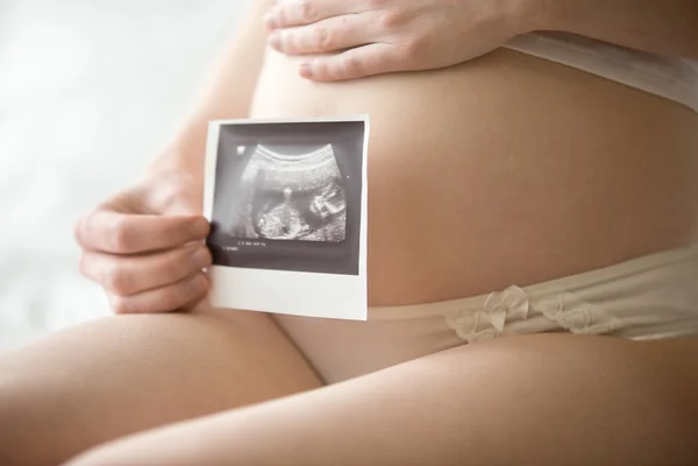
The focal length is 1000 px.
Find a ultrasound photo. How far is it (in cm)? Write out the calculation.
Location: (289, 196)
Endpoints: (221, 265), (362, 121)
Size in the image = √((362 − 221)² + (265 − 121)²) = 202 px
True size ≈ 10.2 cm
Distance from the camera = focal length × true size ÷ size in the image = 1000 × 10.2 ÷ 202 = 50.5 cm
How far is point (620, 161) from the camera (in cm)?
47.8
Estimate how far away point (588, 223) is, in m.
0.477
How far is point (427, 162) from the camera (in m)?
0.484
